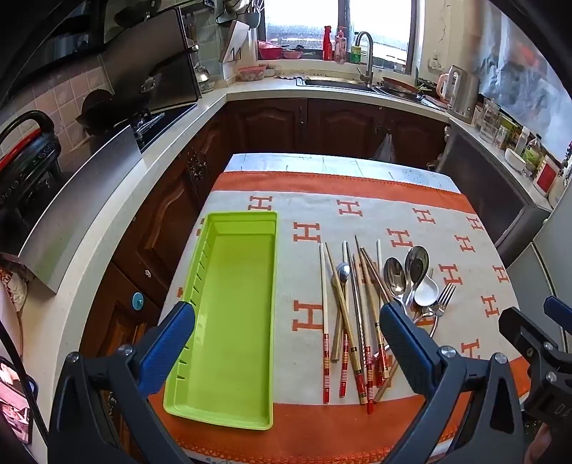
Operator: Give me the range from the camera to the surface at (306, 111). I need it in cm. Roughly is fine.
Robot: 83 cm.
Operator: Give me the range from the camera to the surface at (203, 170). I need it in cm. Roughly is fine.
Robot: 67 cm.
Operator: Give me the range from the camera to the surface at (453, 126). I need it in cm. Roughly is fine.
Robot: 73 cm.
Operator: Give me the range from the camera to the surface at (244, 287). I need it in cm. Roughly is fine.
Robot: 31 cm.
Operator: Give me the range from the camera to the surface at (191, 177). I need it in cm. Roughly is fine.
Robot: 60 cm.
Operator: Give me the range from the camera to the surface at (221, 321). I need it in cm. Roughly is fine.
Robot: 28 cm.
